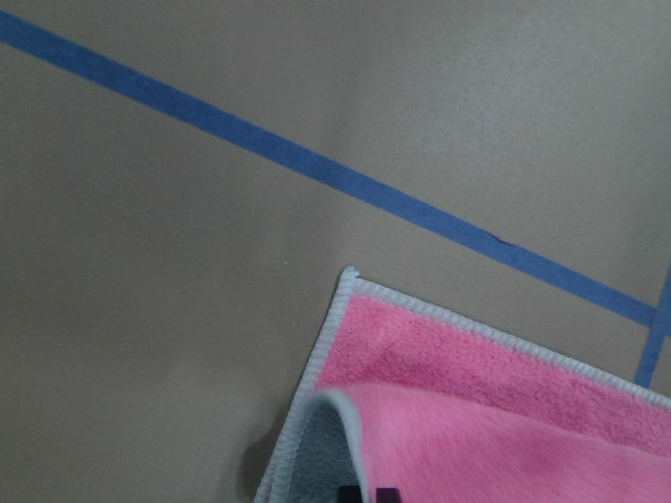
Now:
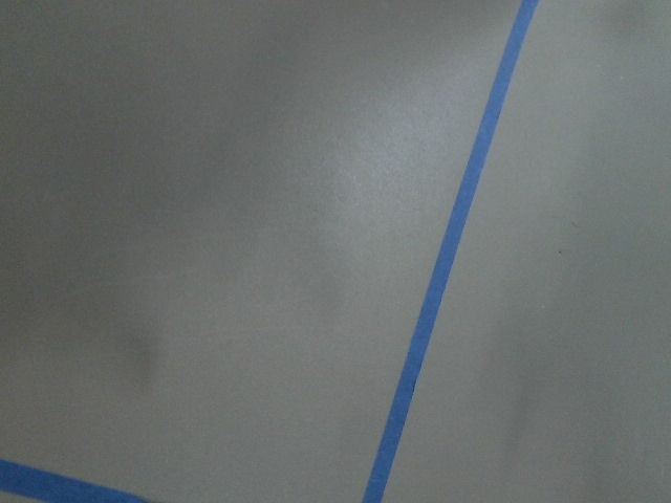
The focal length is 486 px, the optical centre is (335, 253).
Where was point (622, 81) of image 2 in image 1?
out of view
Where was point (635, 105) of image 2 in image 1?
out of view
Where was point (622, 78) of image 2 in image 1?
out of view
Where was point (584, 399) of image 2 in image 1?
out of view
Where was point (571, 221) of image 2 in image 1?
out of view
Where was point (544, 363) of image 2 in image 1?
out of view
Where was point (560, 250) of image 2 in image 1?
out of view
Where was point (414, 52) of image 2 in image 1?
out of view
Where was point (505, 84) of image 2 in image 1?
out of view
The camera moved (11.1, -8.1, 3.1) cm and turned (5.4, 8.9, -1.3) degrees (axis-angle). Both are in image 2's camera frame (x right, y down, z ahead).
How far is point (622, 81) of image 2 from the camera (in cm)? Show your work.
In image 1: out of view, so can't triangulate
Depth by eye ≈ 32.1 cm
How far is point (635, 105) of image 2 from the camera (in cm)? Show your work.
In image 1: out of view, so can't triangulate
Depth by eye ≈ 32.5 cm
